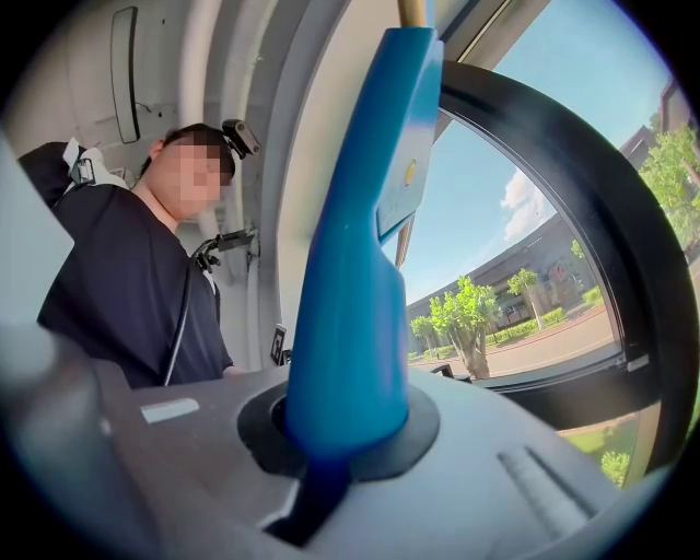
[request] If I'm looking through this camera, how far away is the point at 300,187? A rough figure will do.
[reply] About 26 inches
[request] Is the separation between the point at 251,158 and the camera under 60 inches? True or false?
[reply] True
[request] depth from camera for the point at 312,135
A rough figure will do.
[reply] About 19 inches
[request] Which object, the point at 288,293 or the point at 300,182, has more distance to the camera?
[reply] The point at 288,293
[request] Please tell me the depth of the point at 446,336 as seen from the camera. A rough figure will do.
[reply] About 122 inches
